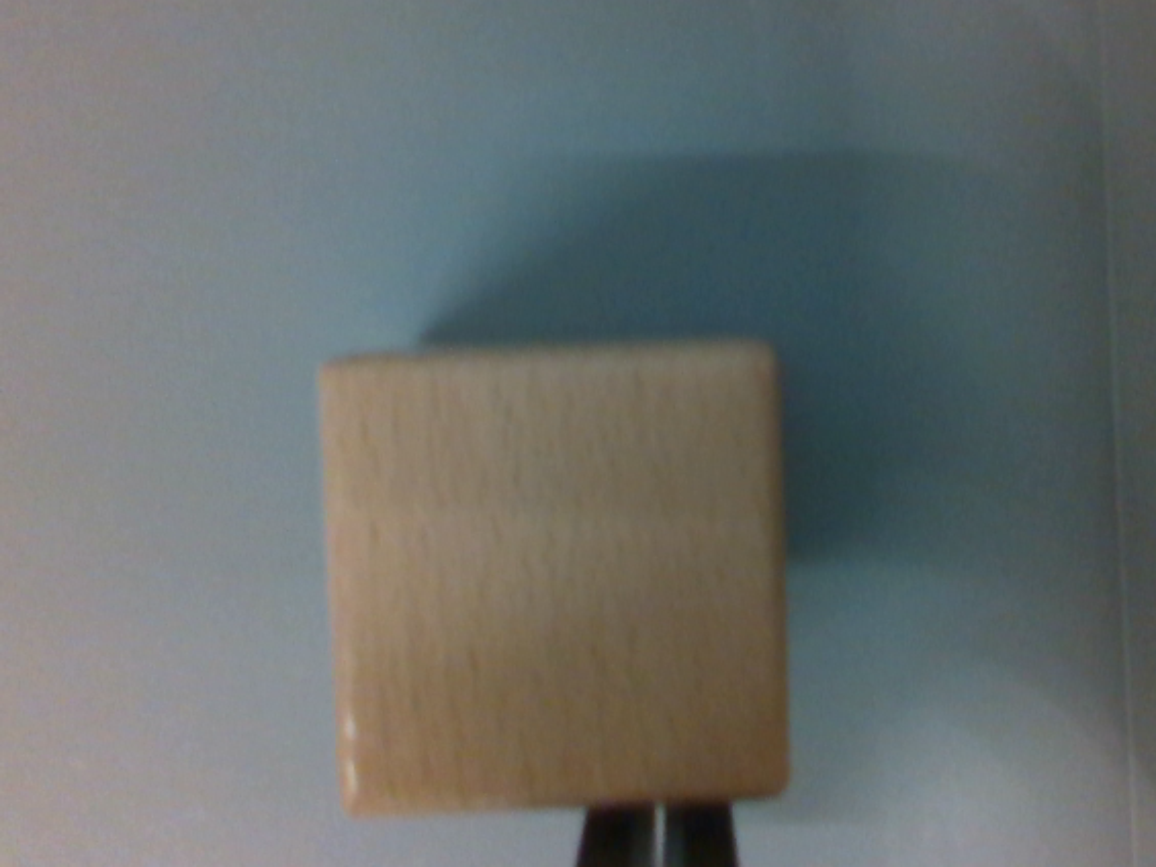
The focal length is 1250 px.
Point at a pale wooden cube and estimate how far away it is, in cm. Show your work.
Position in the image: (557, 518)
Edge pixels: (329, 585), (783, 568)
Span in pixels = √((783 − 329)² + (585 − 568)²) = 454 px
Actual span ≈ 4.3 cm
Distance from the camera = focal length × actual span / span in pixels = 1250 × 4.3 / 454 = 11.8 cm
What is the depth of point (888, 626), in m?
0.162
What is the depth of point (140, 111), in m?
0.157
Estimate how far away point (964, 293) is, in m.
0.159
